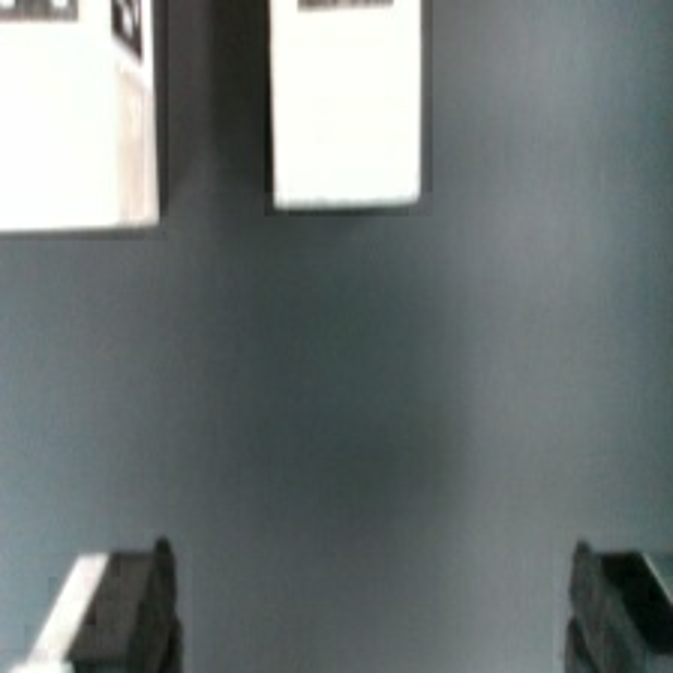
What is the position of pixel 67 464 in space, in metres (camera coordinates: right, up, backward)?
(-0.074, -0.020, -0.129)

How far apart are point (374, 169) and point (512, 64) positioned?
5.8 cm

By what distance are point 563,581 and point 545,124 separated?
0.076m

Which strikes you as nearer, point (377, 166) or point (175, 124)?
point (377, 166)

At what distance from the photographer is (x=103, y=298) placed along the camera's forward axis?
127 millimetres

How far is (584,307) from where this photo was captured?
13.8 cm

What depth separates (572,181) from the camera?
135mm

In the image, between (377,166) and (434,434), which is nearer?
(377,166)

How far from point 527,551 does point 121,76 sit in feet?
0.419

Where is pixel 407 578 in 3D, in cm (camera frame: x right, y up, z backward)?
(1.9, -4.1, -13.9)

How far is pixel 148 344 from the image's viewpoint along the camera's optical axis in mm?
129

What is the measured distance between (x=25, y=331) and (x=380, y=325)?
3.74 inches

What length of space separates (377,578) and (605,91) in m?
0.101

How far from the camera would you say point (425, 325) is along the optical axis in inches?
5.30

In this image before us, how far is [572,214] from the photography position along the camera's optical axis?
0.136 meters

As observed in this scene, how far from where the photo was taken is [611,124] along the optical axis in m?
0.135

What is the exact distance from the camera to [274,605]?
0.448 ft

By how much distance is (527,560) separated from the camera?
141 millimetres

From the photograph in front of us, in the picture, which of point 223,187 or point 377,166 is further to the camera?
point 223,187

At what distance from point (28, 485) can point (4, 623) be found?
2.4 cm

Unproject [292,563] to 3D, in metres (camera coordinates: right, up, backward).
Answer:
(-0.014, -0.038, -0.136)
